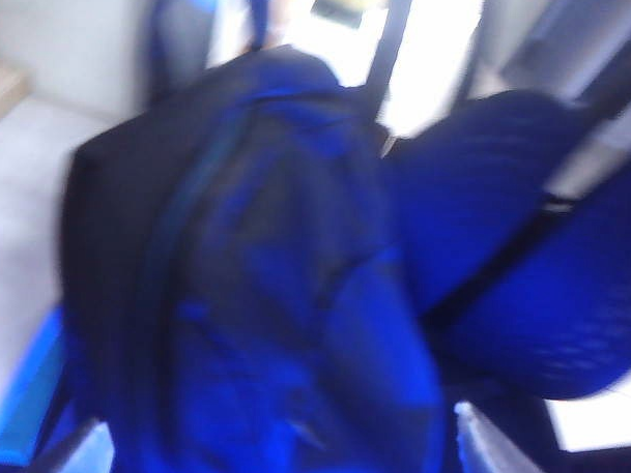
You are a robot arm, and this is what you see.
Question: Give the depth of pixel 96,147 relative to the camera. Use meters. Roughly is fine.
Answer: 0.21 m.

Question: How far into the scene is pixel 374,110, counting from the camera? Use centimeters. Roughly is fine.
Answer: 51 cm.

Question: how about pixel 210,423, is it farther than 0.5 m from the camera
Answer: No.

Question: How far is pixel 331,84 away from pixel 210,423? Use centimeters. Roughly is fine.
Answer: 25 cm.

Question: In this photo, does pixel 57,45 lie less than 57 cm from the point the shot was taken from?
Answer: Yes.

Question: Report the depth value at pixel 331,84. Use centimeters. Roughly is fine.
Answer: 35 cm.

